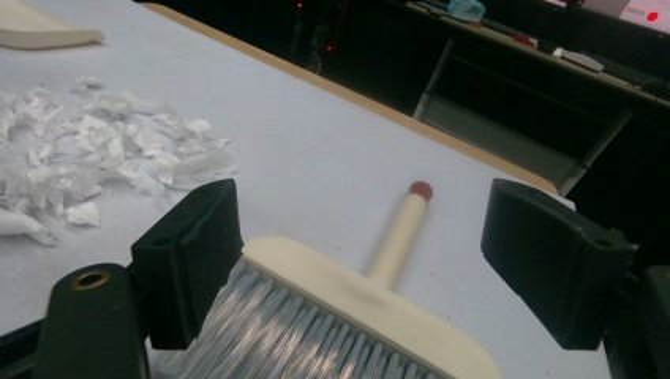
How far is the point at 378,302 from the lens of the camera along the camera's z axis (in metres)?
0.205

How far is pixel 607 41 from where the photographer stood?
49.86 inches

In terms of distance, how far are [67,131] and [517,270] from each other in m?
0.321

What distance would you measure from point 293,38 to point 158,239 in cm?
178.4

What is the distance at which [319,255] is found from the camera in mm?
228

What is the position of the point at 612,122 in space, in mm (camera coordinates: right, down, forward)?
(1089, -262, 1335)

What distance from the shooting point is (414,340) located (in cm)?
19.1

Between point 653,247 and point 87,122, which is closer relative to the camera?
point 87,122

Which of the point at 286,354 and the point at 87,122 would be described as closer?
the point at 286,354

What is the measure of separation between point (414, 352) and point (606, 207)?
173.0cm

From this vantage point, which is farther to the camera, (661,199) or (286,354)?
(661,199)

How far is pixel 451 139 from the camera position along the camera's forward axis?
52.6 centimetres

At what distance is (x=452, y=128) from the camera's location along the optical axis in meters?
1.670

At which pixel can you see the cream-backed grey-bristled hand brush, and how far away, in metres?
(356, 308), 0.197 metres

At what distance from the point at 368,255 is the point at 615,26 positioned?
154.1cm

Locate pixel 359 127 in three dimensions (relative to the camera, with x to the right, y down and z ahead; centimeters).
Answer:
(3.1, -7.6, 42.3)

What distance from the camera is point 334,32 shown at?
1.842 meters

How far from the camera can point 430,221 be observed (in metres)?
0.305
